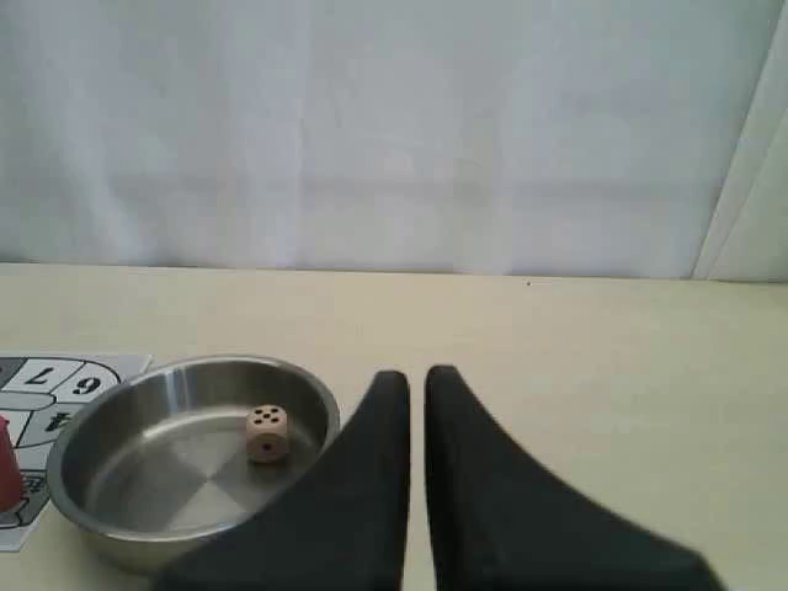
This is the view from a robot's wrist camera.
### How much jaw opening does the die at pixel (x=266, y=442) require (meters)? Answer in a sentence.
The die at pixel (x=266, y=442) is roughly 0.03 meters across.

